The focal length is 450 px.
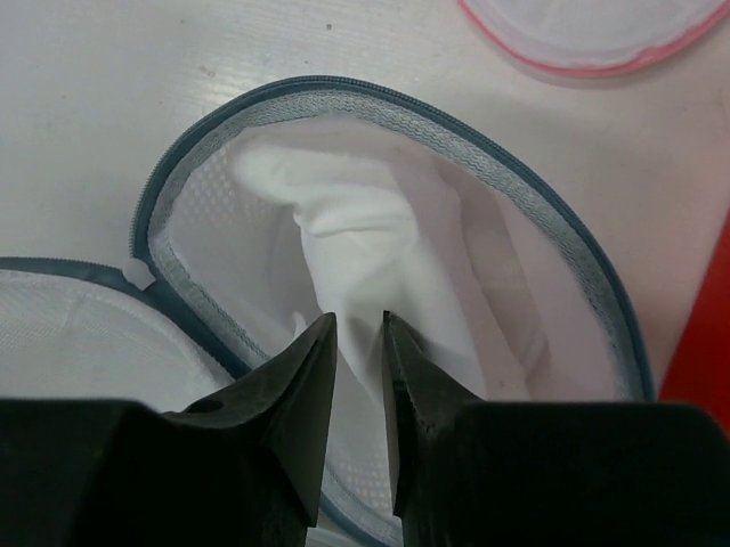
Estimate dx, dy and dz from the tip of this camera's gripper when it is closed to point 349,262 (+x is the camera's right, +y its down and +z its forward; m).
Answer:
(-0.003, -0.022, 0.011)

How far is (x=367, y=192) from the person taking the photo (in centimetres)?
15.3

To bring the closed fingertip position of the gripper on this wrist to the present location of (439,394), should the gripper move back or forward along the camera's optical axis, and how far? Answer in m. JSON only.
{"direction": "back", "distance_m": 0.066}

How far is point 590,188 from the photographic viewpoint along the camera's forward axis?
24.4 centimetres

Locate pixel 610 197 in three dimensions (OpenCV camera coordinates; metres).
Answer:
(0.129, -0.040, 0.243)

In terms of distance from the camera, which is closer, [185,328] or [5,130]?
[185,328]

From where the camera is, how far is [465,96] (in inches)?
9.70

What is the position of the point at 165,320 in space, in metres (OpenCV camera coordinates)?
(-0.062, 0.015, 0.134)

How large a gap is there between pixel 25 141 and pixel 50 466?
13.27 inches

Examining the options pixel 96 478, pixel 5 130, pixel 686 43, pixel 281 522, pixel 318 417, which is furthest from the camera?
pixel 5 130

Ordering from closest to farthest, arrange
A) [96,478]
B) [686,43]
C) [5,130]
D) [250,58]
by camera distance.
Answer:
[96,478] → [686,43] → [250,58] → [5,130]

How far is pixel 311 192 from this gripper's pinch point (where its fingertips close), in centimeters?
5.0

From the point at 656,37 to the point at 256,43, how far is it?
8.34 inches

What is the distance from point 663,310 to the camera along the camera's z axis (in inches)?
9.71

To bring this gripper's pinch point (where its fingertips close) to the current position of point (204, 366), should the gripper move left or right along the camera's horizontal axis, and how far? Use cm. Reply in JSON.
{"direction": "left", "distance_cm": 4.7}

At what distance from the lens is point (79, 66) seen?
27.3cm

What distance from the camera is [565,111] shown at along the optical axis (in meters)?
0.241

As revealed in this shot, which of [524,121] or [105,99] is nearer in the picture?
[524,121]

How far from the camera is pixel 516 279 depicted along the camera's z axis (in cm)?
25.5

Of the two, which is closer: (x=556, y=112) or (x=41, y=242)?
(x=556, y=112)

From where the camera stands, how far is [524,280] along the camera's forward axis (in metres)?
0.254

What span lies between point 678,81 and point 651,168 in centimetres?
4.5

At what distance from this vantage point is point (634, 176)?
9.46 inches

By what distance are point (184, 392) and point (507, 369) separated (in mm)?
166

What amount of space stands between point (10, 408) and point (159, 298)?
112 millimetres

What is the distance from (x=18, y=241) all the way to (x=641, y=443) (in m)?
0.367

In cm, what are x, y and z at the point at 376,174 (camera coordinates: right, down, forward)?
(0.1, -3.3, 15.3)
